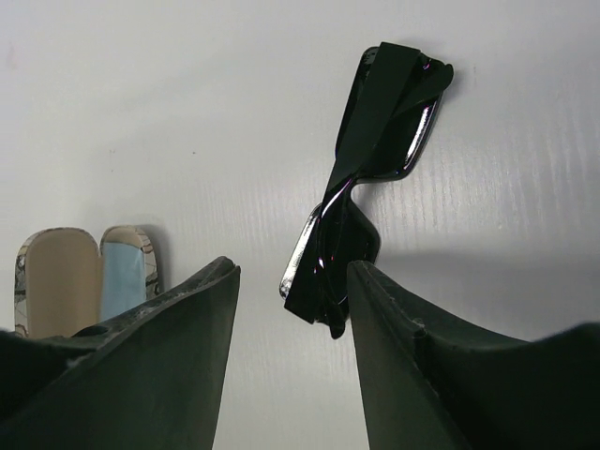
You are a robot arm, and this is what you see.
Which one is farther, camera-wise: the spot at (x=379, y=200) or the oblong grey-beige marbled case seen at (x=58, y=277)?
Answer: My answer is the oblong grey-beige marbled case seen at (x=58, y=277).
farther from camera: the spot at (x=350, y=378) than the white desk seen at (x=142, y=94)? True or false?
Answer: false
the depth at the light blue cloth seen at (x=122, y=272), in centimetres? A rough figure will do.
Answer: I'd say 26 cm.
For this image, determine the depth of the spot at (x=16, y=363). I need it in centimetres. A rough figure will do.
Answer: Looks like 4 cm.
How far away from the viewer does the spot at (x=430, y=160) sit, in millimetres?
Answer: 177 mm, roughly.
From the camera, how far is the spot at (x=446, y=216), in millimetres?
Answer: Estimated at 174 mm.
